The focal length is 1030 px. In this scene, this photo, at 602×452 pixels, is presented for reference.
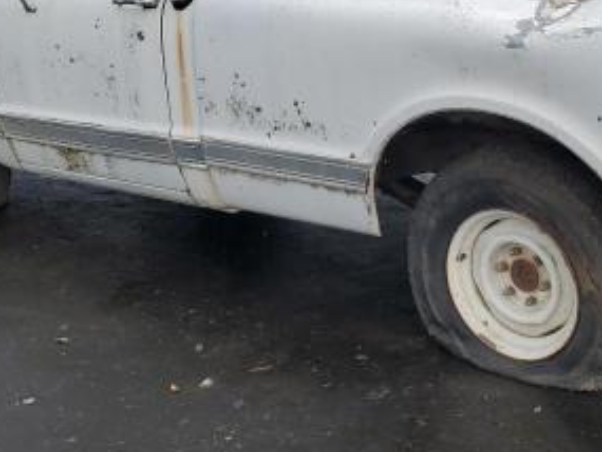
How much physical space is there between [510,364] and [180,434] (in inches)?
40.5

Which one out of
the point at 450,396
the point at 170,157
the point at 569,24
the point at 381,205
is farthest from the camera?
the point at 381,205

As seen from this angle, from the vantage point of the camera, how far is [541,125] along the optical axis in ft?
9.27

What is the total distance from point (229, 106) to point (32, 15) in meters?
1.21

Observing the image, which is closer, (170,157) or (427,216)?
(427,216)

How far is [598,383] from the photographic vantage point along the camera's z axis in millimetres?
3107

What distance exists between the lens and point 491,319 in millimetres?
3350

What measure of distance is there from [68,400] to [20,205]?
2.42 m

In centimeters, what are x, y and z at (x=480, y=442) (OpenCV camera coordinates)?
(52, 62, 299)

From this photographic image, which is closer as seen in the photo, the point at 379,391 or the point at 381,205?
the point at 379,391

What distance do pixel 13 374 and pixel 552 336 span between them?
1795 mm

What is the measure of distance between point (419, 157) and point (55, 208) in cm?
275

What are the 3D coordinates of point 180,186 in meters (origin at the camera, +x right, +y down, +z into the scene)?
(-0.45, -0.15, 4.01)

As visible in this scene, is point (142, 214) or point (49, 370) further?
point (142, 214)

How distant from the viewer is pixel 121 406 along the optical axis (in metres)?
3.39

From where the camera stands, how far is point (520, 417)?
3.10 meters

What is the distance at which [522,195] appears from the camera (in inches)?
117

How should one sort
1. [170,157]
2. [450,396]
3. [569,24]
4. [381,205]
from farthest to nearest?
[381,205], [170,157], [450,396], [569,24]

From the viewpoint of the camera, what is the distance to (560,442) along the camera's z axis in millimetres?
2950

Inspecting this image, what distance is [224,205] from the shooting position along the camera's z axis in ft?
12.9

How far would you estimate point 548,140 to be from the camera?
9.81 ft

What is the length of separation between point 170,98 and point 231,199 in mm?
432

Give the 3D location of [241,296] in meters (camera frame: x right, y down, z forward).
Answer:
(-0.23, 0.28, 4.21)
